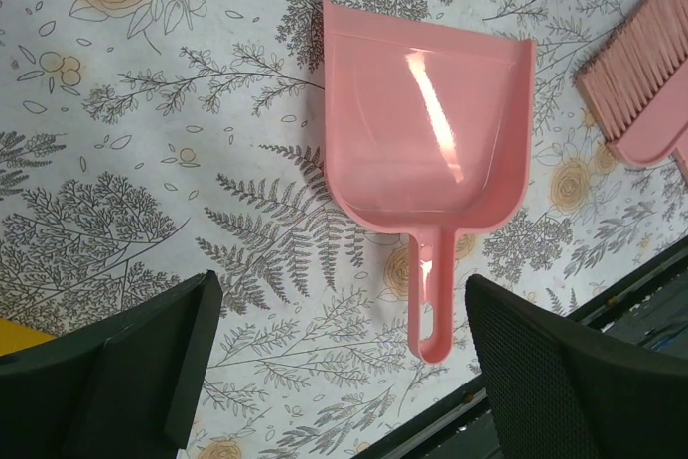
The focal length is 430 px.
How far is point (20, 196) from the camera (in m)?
0.20
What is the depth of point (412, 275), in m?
0.26
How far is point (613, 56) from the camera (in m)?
0.31
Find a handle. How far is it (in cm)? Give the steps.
Position in the image: (429, 245)
Opposite edges: (430, 363), (432, 231)
Size in pixels = sqrt((432 - 430)**2 + (363 - 231)**2) = 132 px
Physical size ~ 8.0 cm
Distance = focal length * physical size / size in pixels = 430 * 8.0 / 132 = 26.1 cm
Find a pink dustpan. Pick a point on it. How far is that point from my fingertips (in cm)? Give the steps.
Where the fingertips would meet: at (339, 280), depth ~ 14.9 cm
Pink dustpan: at (429, 82), depth ~ 26.7 cm
Forward = object depth - fingertip depth = 26.7 - 14.9 = 11.8 cm
Right of the fingertips ~ 5.5 cm
Down from the fingertips ~ -10.8 cm
Straight-line distance = sqrt(forward**2 + right**2 + down**2) = sqrt(11.8**2 + 5.5**2 + (-10.8)**2) = 16.9 cm
